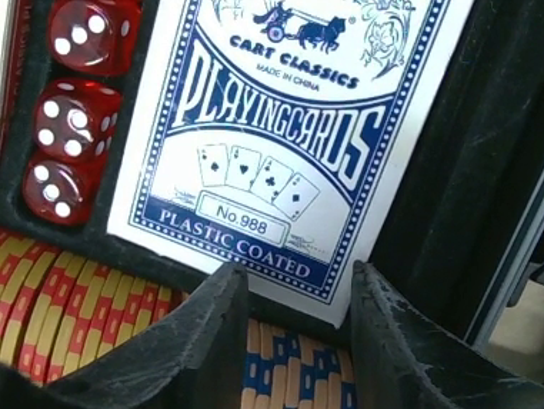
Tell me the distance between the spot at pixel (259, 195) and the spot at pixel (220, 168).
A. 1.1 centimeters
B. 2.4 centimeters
A.
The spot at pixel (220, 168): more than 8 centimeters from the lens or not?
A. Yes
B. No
A.
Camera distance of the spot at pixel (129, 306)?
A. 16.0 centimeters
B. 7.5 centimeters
A.
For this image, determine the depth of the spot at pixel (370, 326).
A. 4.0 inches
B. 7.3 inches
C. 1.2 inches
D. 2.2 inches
A.
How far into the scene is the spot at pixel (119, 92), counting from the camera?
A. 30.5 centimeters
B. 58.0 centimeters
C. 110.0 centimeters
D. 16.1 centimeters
D.
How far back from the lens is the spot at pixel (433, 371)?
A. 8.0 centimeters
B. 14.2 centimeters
A.
